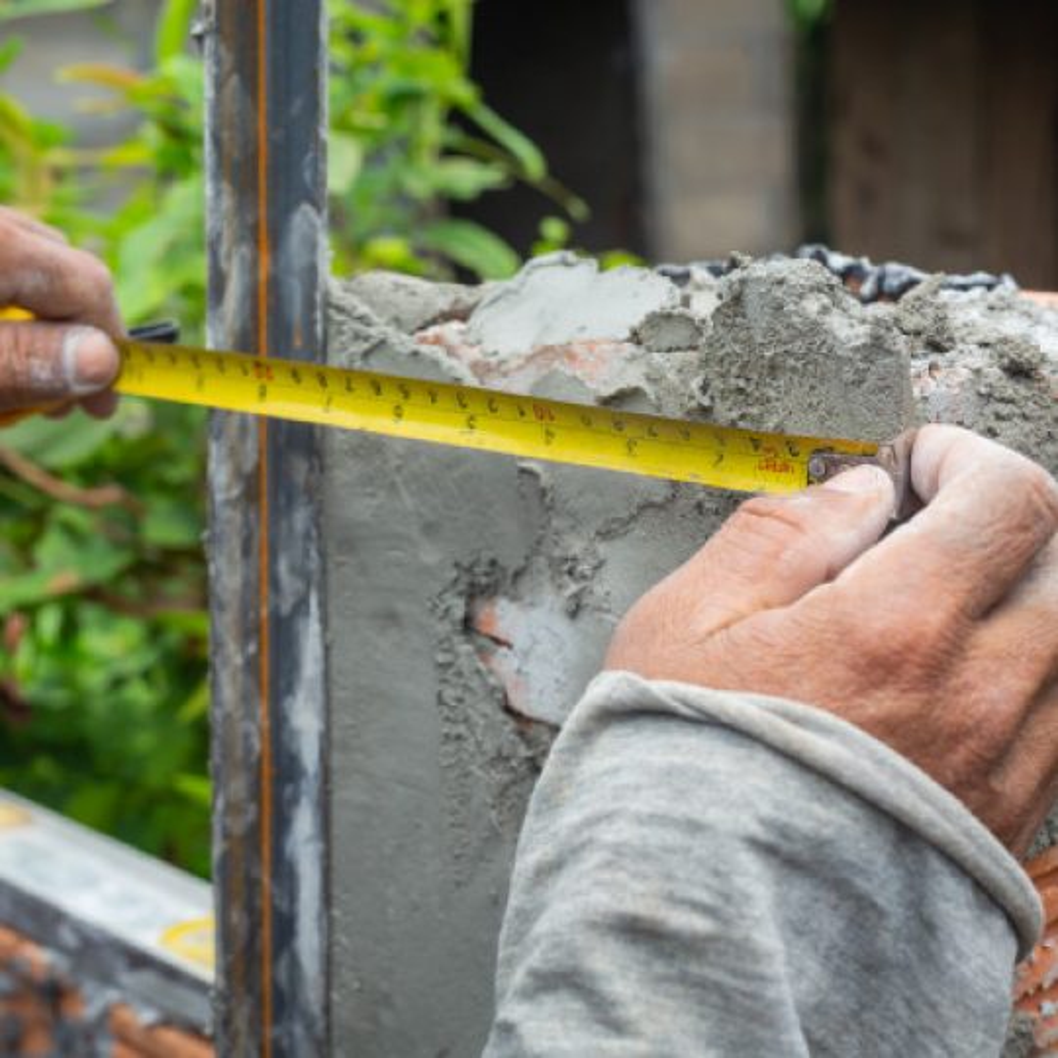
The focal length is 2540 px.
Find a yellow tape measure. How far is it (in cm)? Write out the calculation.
Position in the image: (486, 418)
Endpoints: (122, 365), (880, 459)
Size in pixels = sqrt((880 - 122)**2 + (459 - 365)**2) = 764 px
Actual size ~ 25.0 cm
Depth = focal length * actual size / size in pixels = 2540 * 25.0 / 764 = 83.1 cm
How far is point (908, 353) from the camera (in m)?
0.80
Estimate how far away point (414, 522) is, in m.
0.92
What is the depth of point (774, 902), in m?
0.67
